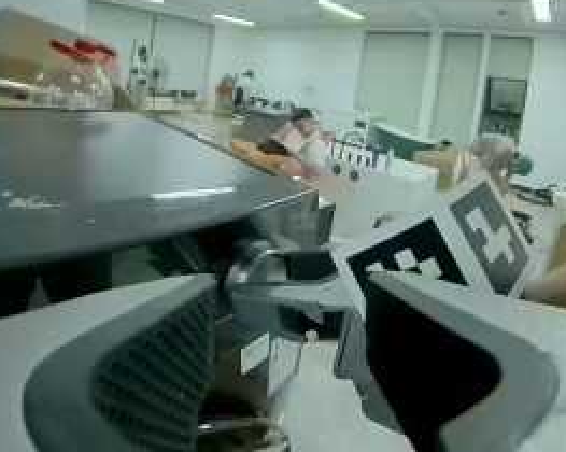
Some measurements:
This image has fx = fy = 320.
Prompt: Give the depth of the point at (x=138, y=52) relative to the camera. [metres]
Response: 5.09m.

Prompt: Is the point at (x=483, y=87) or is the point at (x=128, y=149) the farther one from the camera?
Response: The point at (x=483, y=87).

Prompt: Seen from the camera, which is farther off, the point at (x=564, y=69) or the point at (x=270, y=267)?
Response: The point at (x=564, y=69).

